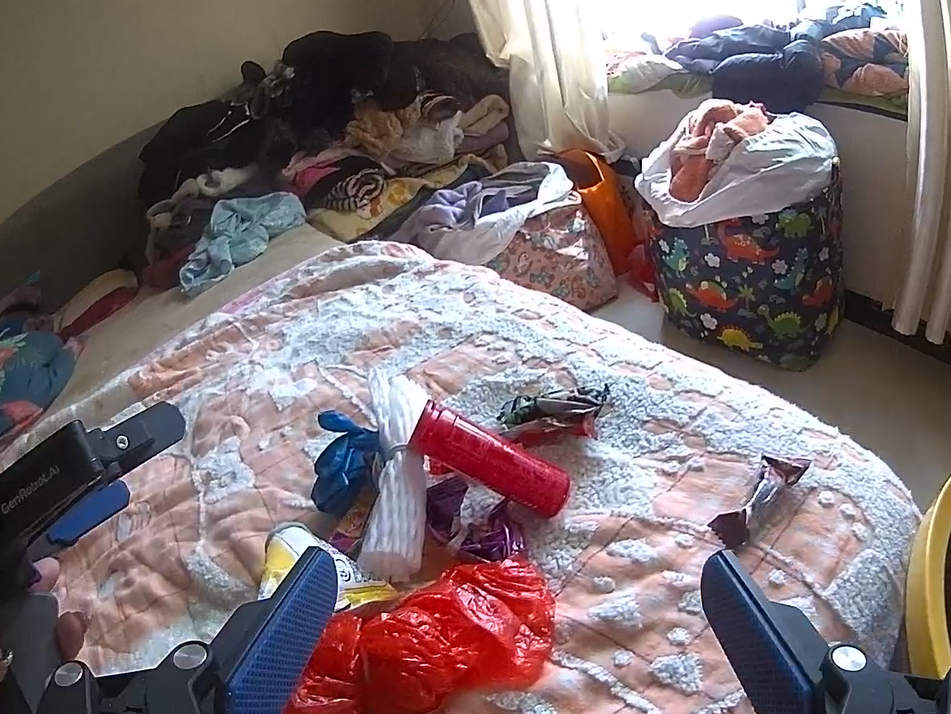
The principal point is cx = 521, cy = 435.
Query: how far is the red tube from the camera along each axis (x right, y down, z forward)? give three numbers in cm.
Result: (-4.0, 0.6, 25.6)
